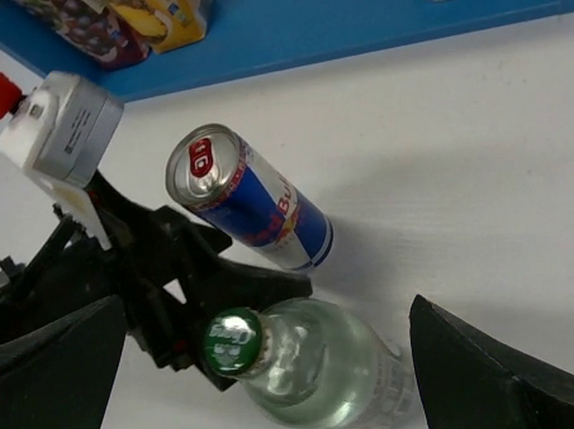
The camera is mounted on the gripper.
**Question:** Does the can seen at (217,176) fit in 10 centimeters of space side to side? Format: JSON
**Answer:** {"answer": true}

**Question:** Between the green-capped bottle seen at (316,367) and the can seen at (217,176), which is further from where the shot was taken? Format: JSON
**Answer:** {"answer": "can"}

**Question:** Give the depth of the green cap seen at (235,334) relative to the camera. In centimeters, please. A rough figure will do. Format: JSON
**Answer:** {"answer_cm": 20}

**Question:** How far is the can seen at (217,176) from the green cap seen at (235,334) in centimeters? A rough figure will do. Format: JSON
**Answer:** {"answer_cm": 11}

